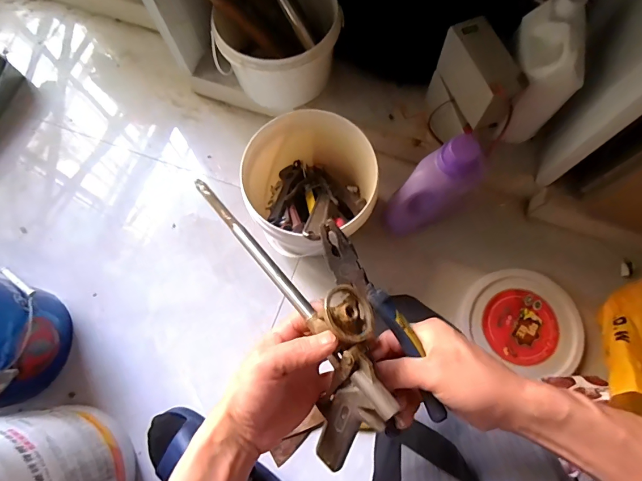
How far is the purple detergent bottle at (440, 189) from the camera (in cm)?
66.3
